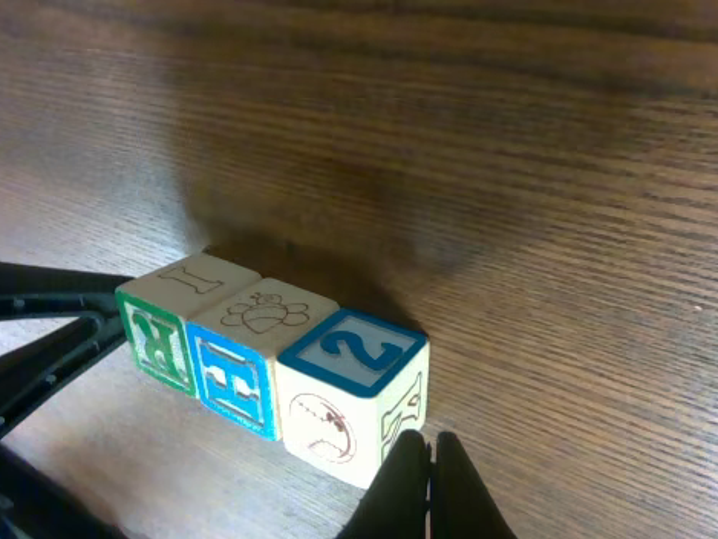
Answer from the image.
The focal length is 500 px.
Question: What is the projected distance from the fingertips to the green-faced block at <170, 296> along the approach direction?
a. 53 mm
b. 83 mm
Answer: a. 53 mm

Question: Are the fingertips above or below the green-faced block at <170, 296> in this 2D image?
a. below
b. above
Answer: a. below

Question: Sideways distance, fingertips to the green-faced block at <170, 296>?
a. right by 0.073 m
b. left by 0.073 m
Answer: b. left by 0.073 m

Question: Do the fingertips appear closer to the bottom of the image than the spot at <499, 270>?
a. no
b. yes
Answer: b. yes

